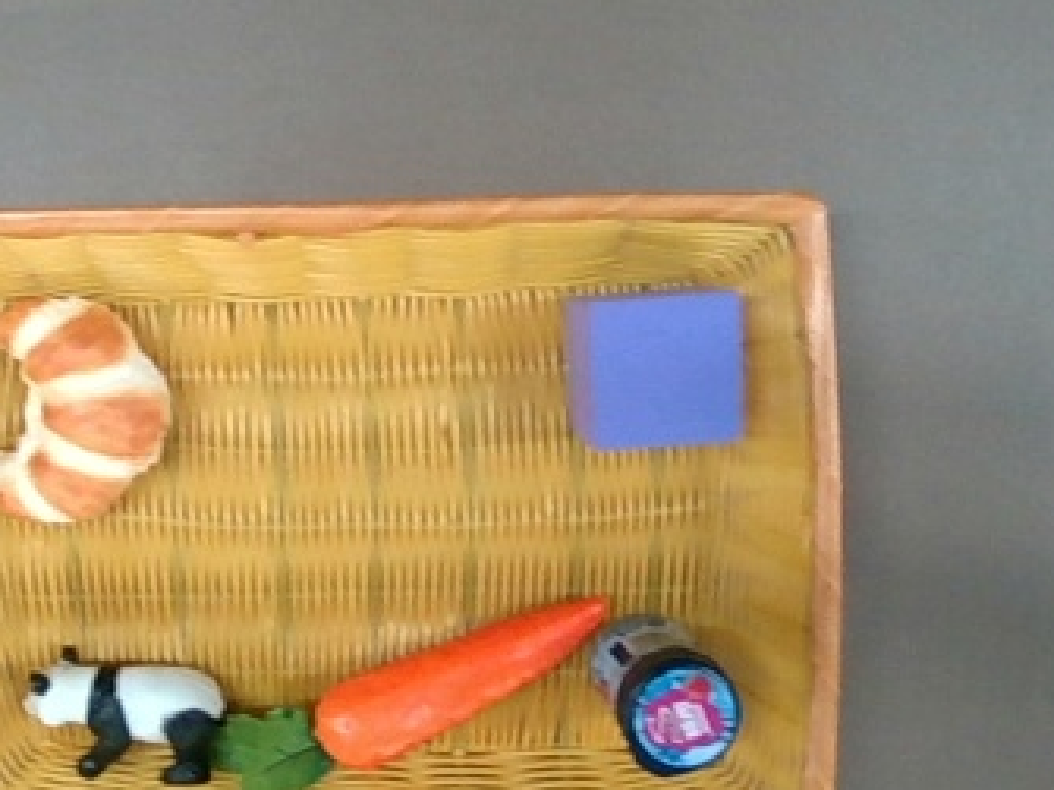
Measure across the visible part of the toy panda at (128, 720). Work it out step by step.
Real size ≈ 8.8 cm
Endpoints: (25, 704), (211, 734)
Apparent size = √((211 - 25)² + (734 - 704)²) = 188 px
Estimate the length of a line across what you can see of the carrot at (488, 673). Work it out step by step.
Real size ≈ 13.3 cm
Endpoints: (317, 739), (591, 635)
Apparent size = √((591 - 317)² + (739 - 635)²) = 293 px
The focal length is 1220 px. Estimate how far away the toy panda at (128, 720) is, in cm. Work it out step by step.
Distance from the camera = focal length × real size / apparent size = 1220 × 8.8 / 188 = 57.1 cm
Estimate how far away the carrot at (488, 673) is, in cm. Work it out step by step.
Distance from the camera = focal length × real size / apparent size = 1220 × 13.3 / 293 = 55.4 cm
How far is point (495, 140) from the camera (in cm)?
54.4
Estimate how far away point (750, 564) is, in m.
0.548
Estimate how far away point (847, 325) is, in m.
0.555
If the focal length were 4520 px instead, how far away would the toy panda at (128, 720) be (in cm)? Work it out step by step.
Distance from the camera = focal length × real size / apparent size = 4520 × 8.8 / 188 = 211.6 cm
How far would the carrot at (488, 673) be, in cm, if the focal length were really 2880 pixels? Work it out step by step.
Distance from the camera = focal length × real size / apparent size = 2880 × 13.3 / 293 = 130.7 cm
